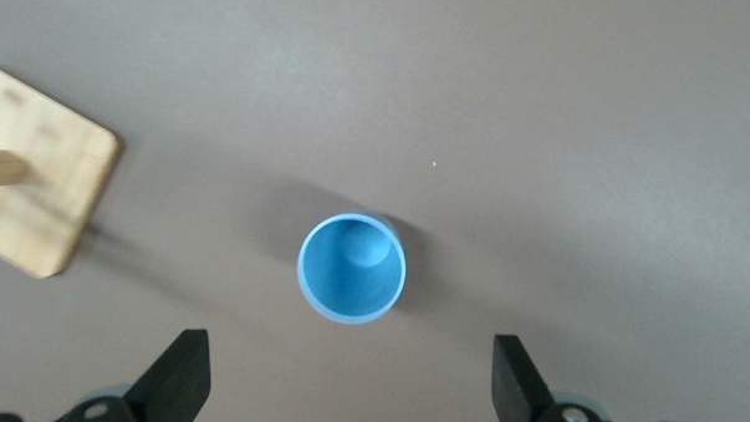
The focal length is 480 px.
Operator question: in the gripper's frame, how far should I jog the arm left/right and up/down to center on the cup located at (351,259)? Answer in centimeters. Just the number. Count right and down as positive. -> -1.9, 3.9
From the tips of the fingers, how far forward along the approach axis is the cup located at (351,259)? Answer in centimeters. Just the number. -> 28.7
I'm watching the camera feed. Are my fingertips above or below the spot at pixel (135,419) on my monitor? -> Above.
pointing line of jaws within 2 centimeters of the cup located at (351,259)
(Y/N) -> N.
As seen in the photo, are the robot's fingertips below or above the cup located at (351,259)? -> Below.
